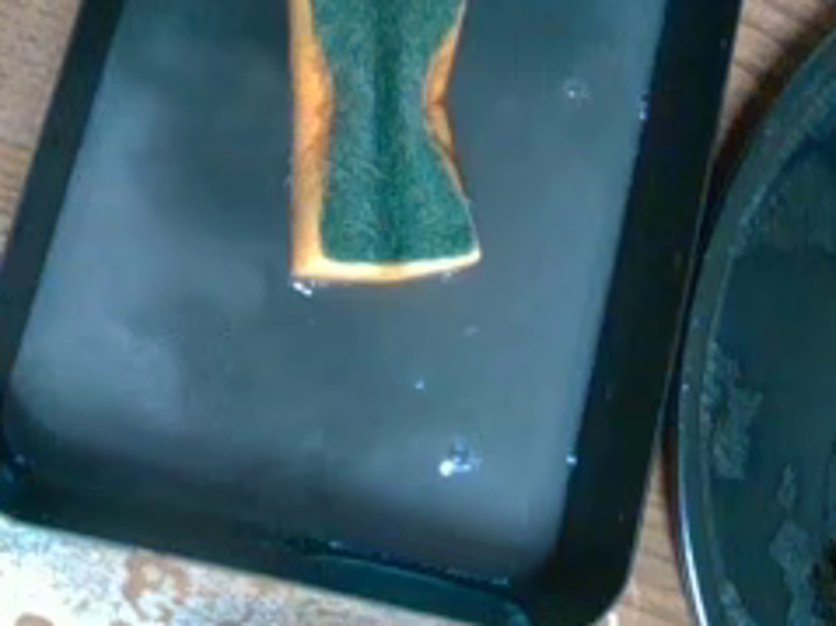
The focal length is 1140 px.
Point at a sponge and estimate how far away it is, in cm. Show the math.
Pixel: (379, 197)
Edges: (297, 123), (447, 121)
Span in pixels = √((447 − 297)² + (123 − 121)²) = 150 px
Real span ≈ 4.4 cm
Distance = focal length × real span / span in pixels = 1140 × 4.4 / 150 = 33.4 cm
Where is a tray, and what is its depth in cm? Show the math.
Pixel: (379, 442)
Edges: (72, 42), (703, 187)
Span in pixels = √((703 − 72)² + (187 − 42)²) = 647 px
Real span ≈ 19.3 cm
Distance = focal length × real span / span in pixels = 1140 × 19.3 / 647 = 34.0 cm
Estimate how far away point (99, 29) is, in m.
0.332
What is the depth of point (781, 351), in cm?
37.0
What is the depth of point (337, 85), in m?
0.328
